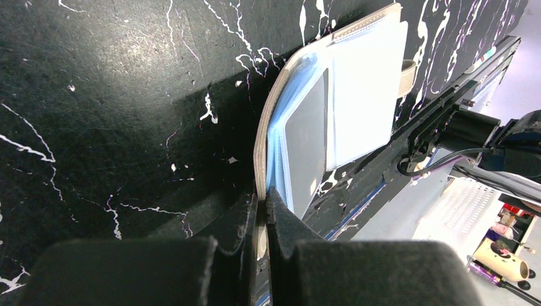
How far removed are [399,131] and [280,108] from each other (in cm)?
24.2

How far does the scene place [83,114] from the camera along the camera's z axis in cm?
9.4

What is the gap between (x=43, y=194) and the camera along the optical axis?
0.318ft

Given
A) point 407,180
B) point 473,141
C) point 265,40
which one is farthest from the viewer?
point 407,180

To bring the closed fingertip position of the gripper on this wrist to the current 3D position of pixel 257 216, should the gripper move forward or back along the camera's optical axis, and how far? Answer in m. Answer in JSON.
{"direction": "back", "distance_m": 0.031}

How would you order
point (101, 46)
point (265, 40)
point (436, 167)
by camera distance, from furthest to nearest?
1. point (436, 167)
2. point (265, 40)
3. point (101, 46)

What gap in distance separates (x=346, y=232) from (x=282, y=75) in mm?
258

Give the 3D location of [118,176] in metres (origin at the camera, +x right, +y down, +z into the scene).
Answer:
(-0.060, 0.009, 0.113)

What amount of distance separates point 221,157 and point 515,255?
3.138 meters

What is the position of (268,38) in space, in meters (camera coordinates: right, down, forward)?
(0.001, -0.057, 0.133)

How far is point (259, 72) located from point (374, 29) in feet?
0.245

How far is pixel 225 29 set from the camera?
0.116m

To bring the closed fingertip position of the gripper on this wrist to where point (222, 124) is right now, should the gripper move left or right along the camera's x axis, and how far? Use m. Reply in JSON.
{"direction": "left", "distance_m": 0.019}

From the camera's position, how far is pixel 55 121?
0.090 meters

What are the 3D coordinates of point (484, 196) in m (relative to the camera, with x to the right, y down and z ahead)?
(0.576, 0.108, 0.716)

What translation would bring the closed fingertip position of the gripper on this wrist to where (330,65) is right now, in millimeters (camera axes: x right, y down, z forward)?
(38, -68, 4)

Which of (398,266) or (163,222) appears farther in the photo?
(163,222)

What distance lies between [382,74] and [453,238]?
68.6cm

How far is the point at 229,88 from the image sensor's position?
0.131 m

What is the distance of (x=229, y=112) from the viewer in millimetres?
137

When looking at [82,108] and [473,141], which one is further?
[473,141]

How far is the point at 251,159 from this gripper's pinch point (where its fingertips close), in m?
0.022

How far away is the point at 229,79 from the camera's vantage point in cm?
12.8

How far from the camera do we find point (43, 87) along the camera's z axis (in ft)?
0.275

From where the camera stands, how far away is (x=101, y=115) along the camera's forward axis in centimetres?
9.8

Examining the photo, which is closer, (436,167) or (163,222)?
(163,222)

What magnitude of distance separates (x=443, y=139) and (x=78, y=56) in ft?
1.449
